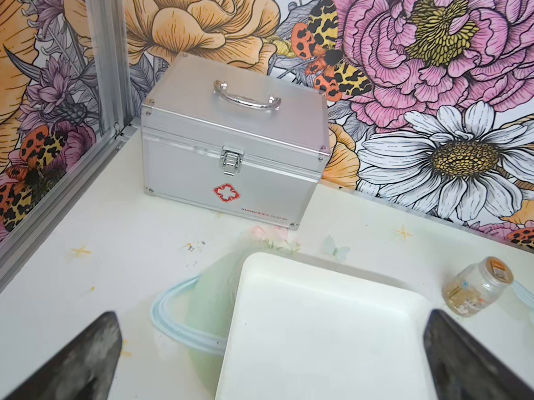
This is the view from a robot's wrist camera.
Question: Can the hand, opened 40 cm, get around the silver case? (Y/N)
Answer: Y

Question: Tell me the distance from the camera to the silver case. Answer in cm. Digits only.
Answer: 40.2

